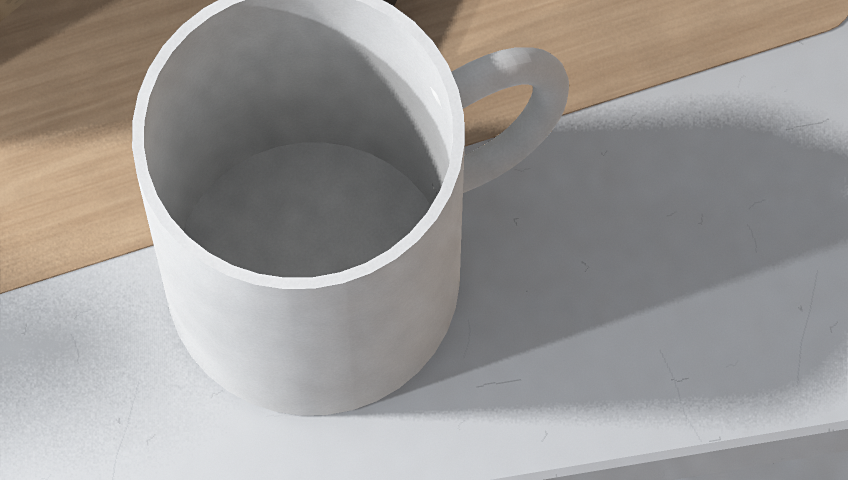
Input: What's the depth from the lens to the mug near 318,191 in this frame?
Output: It's about 89.9 centimetres away.
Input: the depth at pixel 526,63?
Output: It's 81.6 centimetres away.
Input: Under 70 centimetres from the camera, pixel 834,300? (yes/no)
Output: No
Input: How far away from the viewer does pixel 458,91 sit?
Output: I'd say 79.4 centimetres.
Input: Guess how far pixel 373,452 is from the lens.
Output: Pixel 373,452 sits about 87.8 centimetres away.
